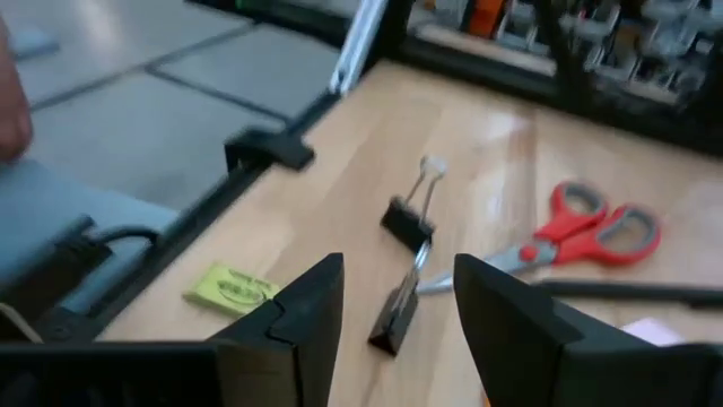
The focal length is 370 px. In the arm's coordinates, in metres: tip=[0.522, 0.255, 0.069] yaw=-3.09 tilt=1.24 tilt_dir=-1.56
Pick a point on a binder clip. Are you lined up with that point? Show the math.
Binder clip: at (397, 317)
Spot straight below the gripper: (365, 380)
Offset right in the picture: about 0.012 m
Offset up in the picture: about 0.021 m
Picture right, in the arm's axes = (cos(yaw), sin(yaw)) = (cos(-3.09), sin(-3.09)) = (-0.999, -0.052)
Picture up, in the arm's axes = (-sin(yaw), cos(yaw)) = (0.052, -0.999)
Move = offset right * picture right + offset up * picture up = 0.012 * (-0.999, -0.052) + 0.021 * (0.052, -0.999) = (-0.011, -0.022) m
Goal = tip + move = (0.522, 0.255) + (-0.011, -0.022) = (0.511, 0.233) m
Distance to move = sqrt((-0.011)^2 + (-0.022)^2) = 0.025 m
Lined up (within 0.02 m)? 0.025 >= 0.02, so no
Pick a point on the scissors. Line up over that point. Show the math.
Scissors: at (588, 231)
Spot straight below the gripper: (365, 380)
Offset right in the picture: about 0.146 m
Offset up in the picture: about 0.101 m
Picture right, in the arm's axes = (cos(yaw), sin(yaw)) = (cos(-3.09), sin(-3.09)) = (-0.999, -0.052)
Picture up, in the arm's axes = (-sin(yaw), cos(yaw)) = (0.052, -0.999)
Move = offset right * picture right + offset up * picture up = 0.146 * (-0.999, -0.052) + 0.101 * (0.052, -0.999) = (-0.141, -0.108) m
Goal = tip + move = (0.522, 0.255) + (-0.141, -0.108) = (0.381, 0.147) m
Distance to move = sqrt((-0.141)^2 + (-0.108)^2) = 0.178 m
Lined up before the move (within 0.02 m)? 0.178 >= 0.02, so no
